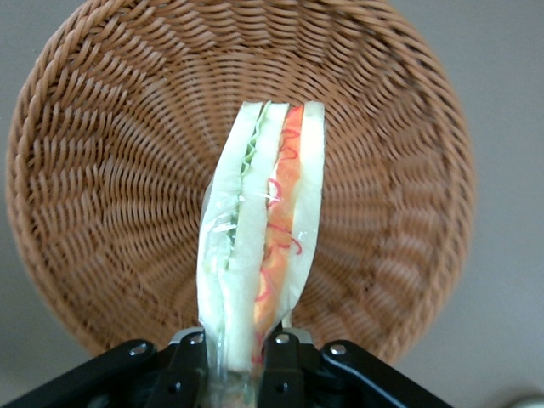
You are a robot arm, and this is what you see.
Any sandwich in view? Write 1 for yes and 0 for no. 1
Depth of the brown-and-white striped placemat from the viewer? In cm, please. Brown-and-white striped placemat not found
